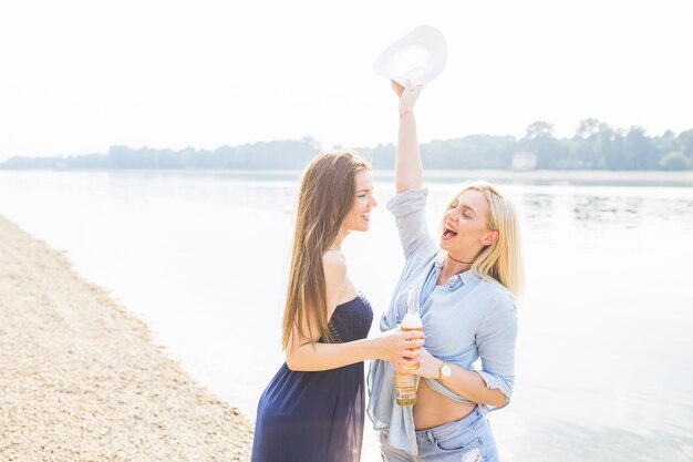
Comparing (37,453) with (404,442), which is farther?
(37,453)

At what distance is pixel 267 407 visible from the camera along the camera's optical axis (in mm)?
2545

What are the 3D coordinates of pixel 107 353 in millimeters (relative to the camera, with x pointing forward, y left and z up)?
(7277, 2717, -1400)

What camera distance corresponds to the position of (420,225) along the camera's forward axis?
2.82 metres

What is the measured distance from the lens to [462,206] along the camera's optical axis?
97.7 inches

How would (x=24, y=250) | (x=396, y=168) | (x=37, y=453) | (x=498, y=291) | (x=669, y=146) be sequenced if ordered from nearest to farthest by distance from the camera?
(x=498, y=291), (x=396, y=168), (x=37, y=453), (x=24, y=250), (x=669, y=146)

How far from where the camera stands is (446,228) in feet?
8.32

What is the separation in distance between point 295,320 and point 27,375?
4891 mm

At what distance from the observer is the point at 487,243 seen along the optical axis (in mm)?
2455

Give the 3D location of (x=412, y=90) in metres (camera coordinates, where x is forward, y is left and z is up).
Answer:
(2.87, -0.30, 0.63)

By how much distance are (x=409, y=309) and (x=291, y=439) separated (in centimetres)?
71

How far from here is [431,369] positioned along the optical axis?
2264 mm

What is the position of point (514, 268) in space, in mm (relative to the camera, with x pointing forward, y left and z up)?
(2430, -638, -143)

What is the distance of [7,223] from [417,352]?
26127 mm

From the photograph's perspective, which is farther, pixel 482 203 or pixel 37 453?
pixel 37 453

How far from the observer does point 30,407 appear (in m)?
5.28

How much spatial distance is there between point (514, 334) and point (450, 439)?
46cm

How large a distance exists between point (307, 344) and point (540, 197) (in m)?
48.6

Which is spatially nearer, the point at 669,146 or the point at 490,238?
the point at 490,238

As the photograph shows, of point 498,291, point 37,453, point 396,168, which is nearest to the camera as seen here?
point 498,291

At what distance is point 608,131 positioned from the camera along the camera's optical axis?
74.1m

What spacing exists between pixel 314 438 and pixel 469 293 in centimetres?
85

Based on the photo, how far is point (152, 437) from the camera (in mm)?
4969
